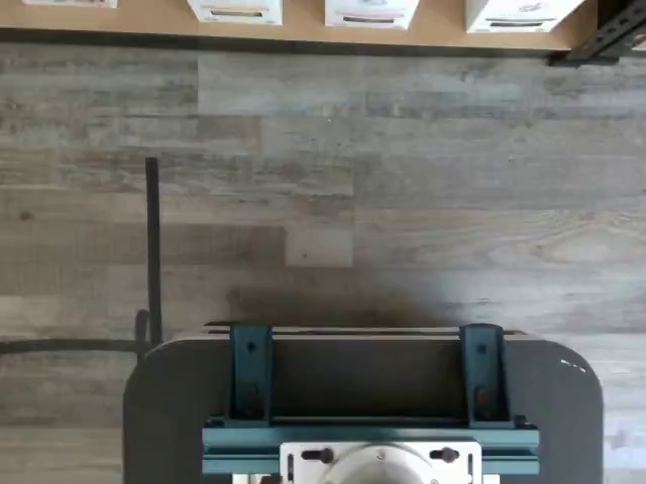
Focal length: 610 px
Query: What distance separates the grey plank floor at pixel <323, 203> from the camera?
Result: 0.966 m.
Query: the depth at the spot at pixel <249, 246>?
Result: 0.967 m.
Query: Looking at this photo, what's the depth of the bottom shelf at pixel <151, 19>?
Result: 0.882 m.
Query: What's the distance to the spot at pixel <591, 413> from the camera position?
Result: 0.650 m.
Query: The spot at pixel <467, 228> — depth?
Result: 0.971 m.
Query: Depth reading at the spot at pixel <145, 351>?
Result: 0.969 m.
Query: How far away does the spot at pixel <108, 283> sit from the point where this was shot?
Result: 0.967 m.
